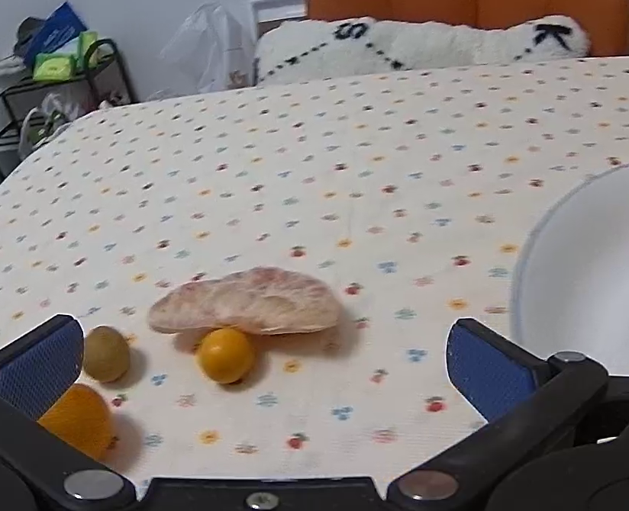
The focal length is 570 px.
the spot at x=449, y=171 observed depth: 34.9 cm
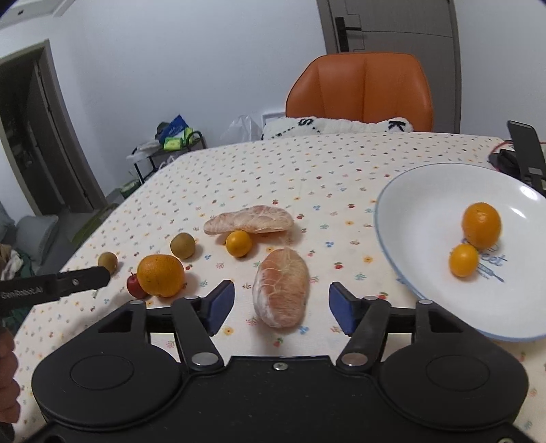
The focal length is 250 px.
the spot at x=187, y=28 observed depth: 130.2 cm
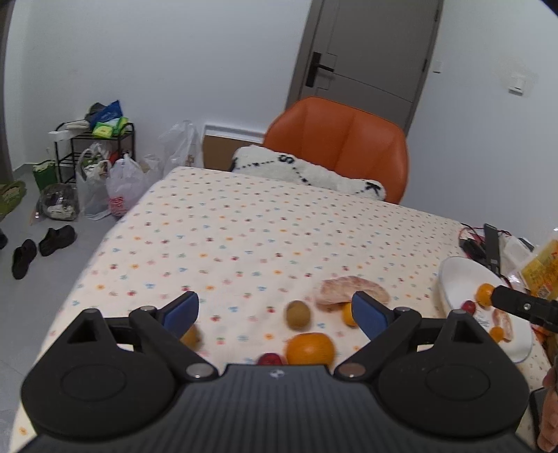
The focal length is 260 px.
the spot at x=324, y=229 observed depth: 40.0 cm
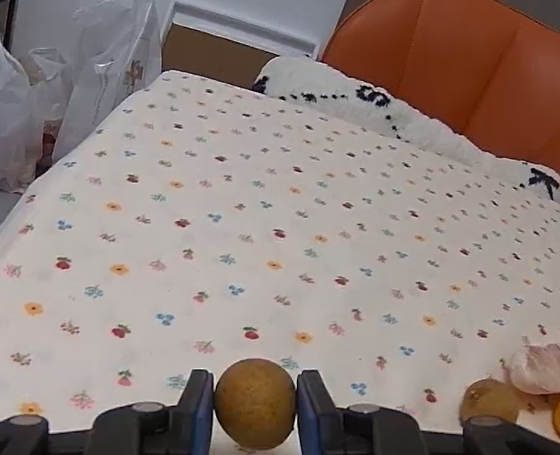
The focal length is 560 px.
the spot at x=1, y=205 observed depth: 137.1 cm
